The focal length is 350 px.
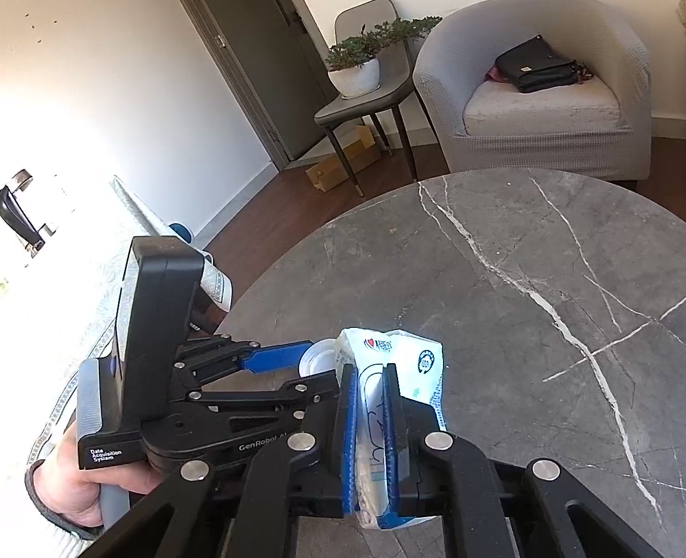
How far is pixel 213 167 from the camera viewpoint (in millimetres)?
2097

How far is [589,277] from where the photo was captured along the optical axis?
7.94 inches

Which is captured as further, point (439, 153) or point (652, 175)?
point (439, 153)

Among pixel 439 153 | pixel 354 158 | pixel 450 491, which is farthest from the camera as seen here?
pixel 354 158

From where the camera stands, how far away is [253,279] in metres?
1.497

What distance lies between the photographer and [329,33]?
4.802 ft

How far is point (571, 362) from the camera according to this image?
170mm

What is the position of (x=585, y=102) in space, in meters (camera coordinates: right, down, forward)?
(0.646, -0.485, 0.684)

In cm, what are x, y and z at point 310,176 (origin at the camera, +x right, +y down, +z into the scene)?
(-18.8, -58.5, 193.5)

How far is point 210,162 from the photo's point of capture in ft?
6.788

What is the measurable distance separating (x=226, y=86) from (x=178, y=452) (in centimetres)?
247.7

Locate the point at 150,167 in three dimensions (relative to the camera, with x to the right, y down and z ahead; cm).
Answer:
(-115.4, -65.8, 177.1)

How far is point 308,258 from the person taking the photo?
379mm

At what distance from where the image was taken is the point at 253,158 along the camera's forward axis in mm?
2309

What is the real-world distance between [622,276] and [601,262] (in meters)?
0.021

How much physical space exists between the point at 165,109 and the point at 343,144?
1.232 metres

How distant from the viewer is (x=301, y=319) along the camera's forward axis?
311 millimetres

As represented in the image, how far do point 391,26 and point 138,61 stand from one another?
4.992 ft

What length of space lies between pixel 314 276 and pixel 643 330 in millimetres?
291

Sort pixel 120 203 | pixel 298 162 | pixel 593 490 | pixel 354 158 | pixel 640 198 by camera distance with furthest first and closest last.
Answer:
pixel 298 162
pixel 354 158
pixel 120 203
pixel 640 198
pixel 593 490

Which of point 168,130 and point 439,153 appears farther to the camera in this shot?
point 168,130

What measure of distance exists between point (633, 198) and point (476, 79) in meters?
1.038
